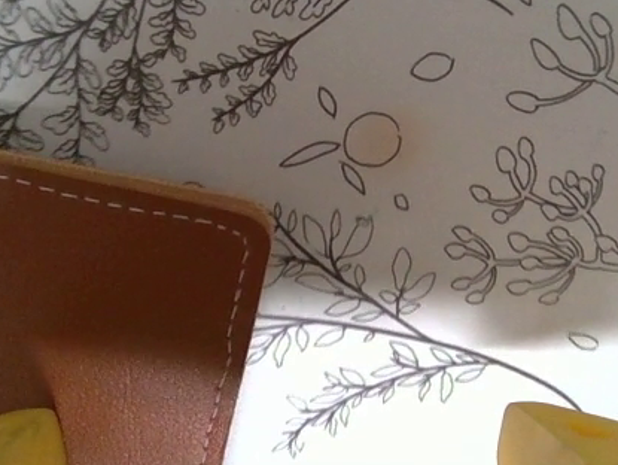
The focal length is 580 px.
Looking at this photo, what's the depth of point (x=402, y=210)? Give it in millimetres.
About 96 mm from the camera.
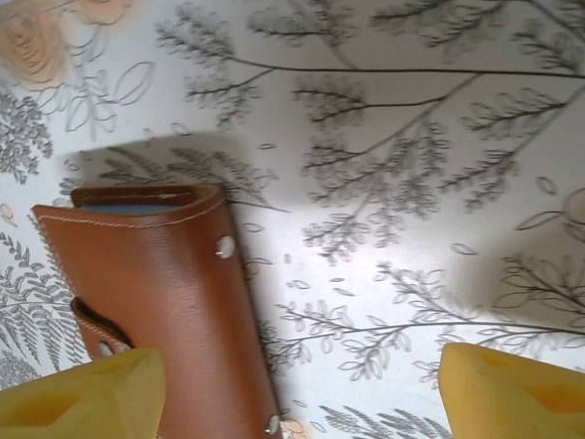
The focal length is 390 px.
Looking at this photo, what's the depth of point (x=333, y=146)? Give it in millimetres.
About 101 mm from the camera.
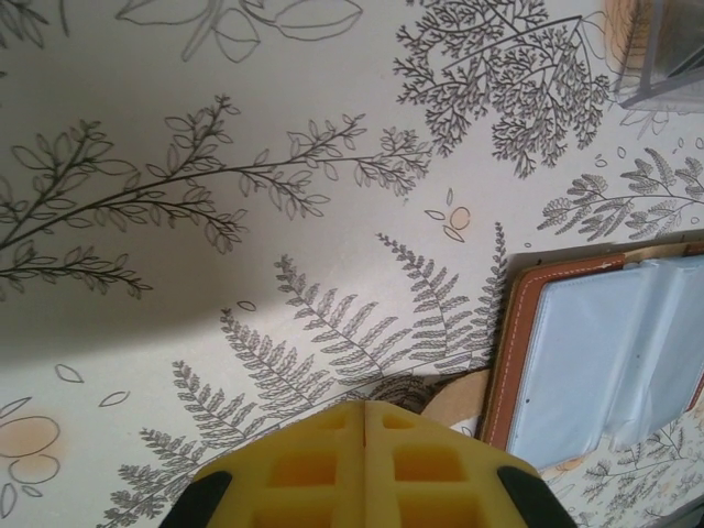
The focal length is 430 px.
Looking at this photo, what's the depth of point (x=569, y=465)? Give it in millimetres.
About 223 mm from the camera.
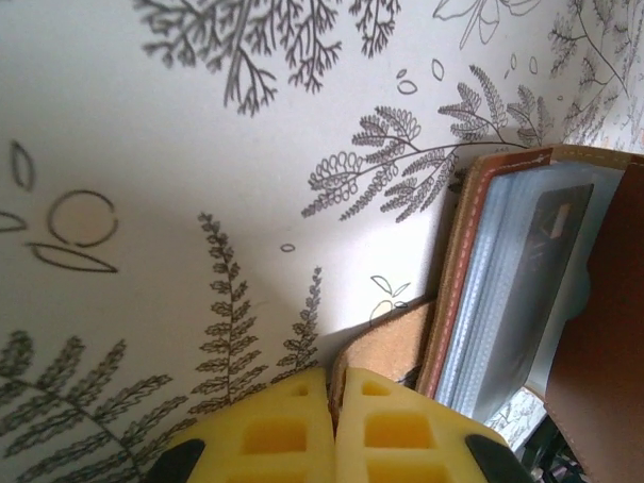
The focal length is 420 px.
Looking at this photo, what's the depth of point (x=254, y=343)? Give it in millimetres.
About 77 mm from the camera.
